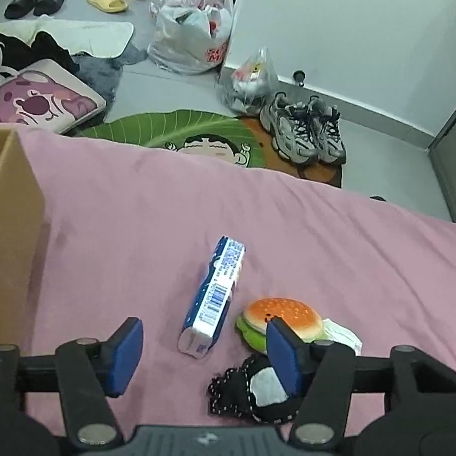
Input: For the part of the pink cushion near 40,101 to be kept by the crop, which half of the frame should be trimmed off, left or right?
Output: right
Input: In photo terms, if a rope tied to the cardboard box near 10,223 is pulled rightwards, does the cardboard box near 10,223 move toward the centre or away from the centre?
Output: toward the centre
